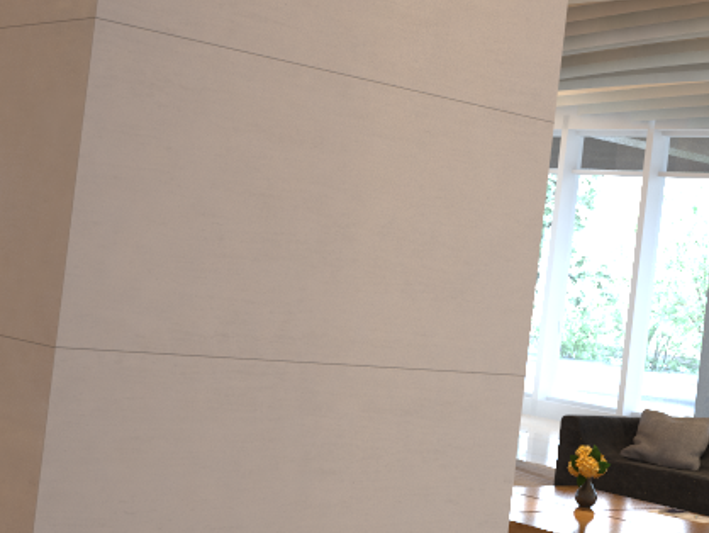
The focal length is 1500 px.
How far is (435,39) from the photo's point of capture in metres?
3.41

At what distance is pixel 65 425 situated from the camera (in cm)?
292

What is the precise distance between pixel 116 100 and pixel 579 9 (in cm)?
937

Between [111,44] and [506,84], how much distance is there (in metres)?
1.04

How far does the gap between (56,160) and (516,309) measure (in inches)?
47.6

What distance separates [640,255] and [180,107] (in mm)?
14436

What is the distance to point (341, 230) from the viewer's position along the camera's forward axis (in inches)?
129

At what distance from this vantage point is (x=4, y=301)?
3.08 meters

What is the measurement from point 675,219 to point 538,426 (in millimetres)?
2839

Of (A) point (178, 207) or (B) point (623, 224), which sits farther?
(B) point (623, 224)

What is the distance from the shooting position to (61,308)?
290cm

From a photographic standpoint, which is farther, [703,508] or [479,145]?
[703,508]

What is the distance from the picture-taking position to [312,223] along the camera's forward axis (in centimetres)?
324

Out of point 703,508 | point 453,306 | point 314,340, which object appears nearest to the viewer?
point 314,340

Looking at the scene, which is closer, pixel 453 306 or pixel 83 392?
pixel 83 392

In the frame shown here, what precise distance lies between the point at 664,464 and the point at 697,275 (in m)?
6.07

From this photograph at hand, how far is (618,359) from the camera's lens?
1741cm

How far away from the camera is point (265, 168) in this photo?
316cm

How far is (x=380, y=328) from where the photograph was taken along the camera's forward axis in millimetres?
3374

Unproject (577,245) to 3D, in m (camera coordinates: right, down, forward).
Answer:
(2.71, -0.26, 18.09)

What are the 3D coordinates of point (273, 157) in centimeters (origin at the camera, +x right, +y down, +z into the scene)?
(-17, -23, 317)

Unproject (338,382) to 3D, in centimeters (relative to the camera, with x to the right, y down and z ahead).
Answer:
(-3, 25, 331)

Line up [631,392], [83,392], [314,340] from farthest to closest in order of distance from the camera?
[631,392]
[314,340]
[83,392]
